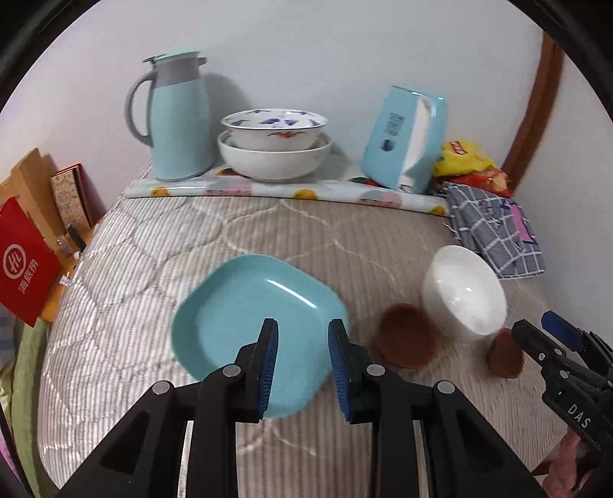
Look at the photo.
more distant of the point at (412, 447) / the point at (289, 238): The point at (289, 238).
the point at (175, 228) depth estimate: 30cm.
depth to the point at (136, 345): 20cm.
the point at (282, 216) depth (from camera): 34cm.
